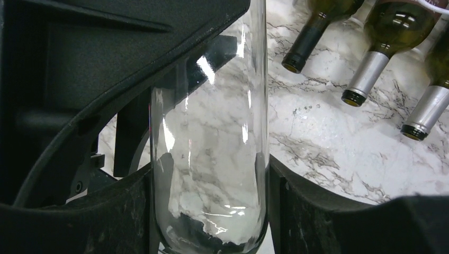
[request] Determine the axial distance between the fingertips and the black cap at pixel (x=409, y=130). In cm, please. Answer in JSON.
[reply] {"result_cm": 10.7}
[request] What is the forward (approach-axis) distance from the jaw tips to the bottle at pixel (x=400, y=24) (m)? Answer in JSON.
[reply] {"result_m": 0.192}
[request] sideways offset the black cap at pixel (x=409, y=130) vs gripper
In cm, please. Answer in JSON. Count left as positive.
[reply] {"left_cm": -24.6}
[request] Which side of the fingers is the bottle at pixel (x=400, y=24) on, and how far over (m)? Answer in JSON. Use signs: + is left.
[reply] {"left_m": -0.217}
